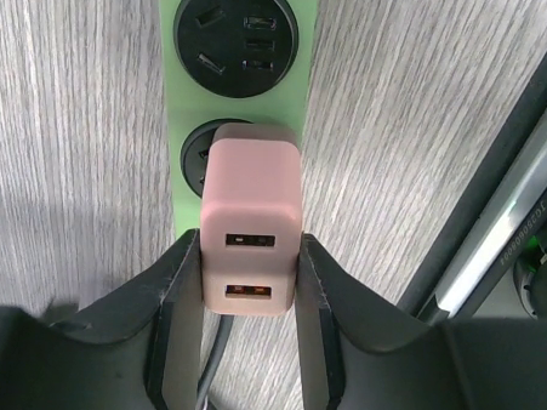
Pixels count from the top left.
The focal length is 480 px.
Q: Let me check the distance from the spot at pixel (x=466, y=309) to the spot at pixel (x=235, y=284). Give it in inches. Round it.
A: 6 inches.
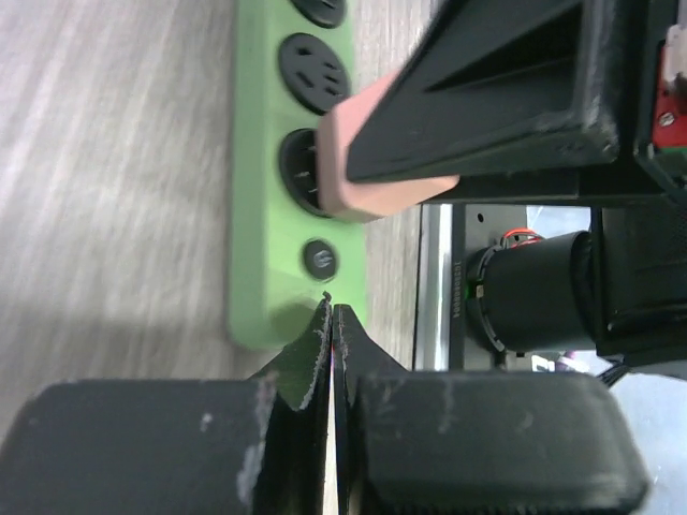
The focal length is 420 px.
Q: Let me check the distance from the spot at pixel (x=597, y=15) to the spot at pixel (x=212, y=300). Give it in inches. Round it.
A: 6 inches.
